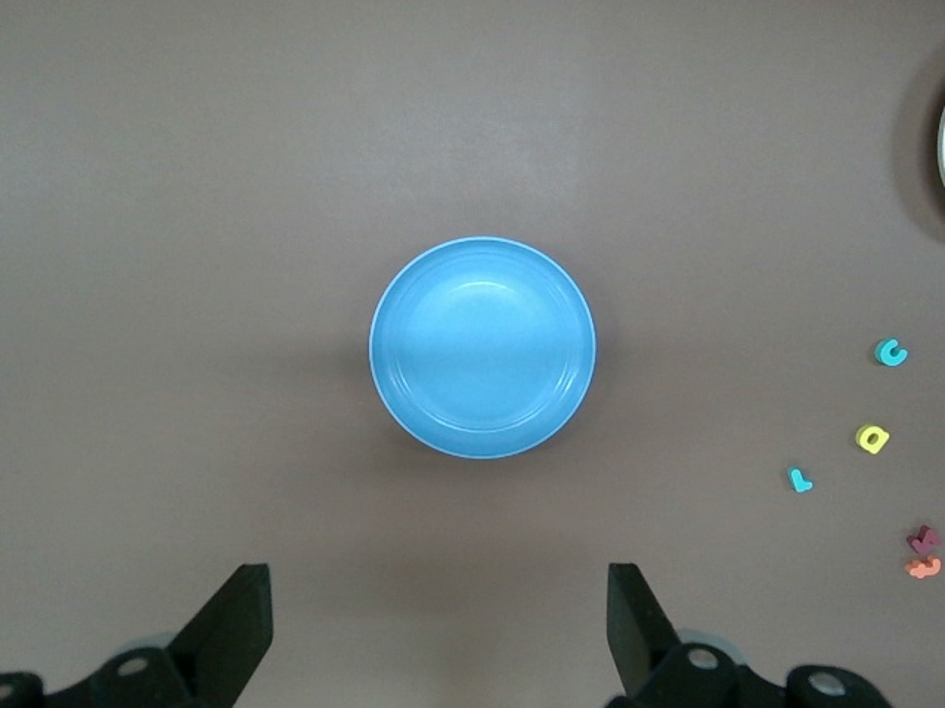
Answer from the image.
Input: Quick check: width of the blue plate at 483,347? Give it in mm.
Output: 197 millimetres.
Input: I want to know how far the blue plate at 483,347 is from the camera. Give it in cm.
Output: 52.0 centimetres.
